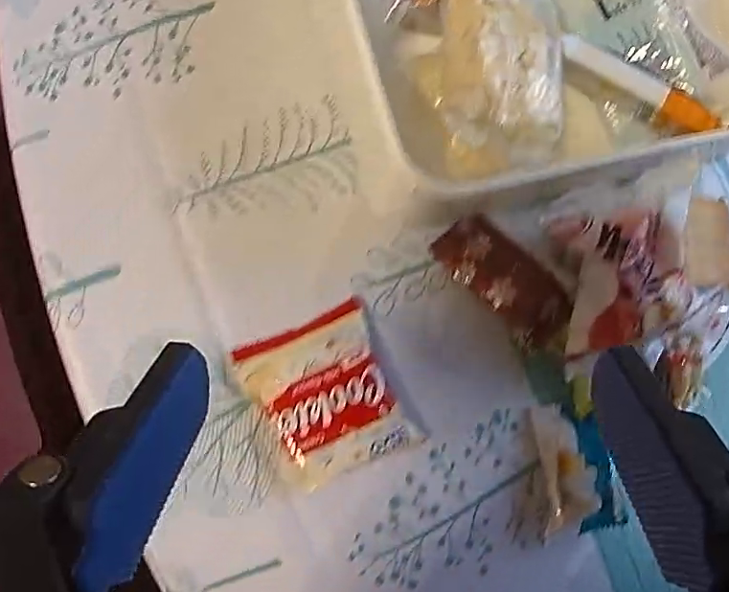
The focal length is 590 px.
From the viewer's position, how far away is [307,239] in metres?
0.314

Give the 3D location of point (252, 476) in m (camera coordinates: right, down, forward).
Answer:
(-0.057, 0.093, 0.288)

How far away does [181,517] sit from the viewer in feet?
0.910

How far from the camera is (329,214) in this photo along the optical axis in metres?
0.318

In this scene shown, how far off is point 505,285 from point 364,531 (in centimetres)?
15.1

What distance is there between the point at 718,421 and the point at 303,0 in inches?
15.50

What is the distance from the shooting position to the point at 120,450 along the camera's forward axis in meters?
0.084

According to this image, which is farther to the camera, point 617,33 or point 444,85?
point 617,33

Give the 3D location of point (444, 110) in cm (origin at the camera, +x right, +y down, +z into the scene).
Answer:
(4.2, -9.8, 30.0)

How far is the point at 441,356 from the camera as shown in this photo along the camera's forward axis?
317 mm

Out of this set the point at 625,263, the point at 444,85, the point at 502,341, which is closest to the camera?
the point at 625,263

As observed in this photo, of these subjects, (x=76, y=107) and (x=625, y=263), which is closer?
(x=625, y=263)

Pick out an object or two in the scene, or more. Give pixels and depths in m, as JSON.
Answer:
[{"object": "cookie packet", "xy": [326, 408], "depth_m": 0.287}]

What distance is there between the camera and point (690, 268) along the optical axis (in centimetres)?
32.6

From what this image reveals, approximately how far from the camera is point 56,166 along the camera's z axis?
29.2cm

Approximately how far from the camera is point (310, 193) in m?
0.318

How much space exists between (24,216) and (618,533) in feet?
1.270

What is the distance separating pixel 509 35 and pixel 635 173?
9.7 cm
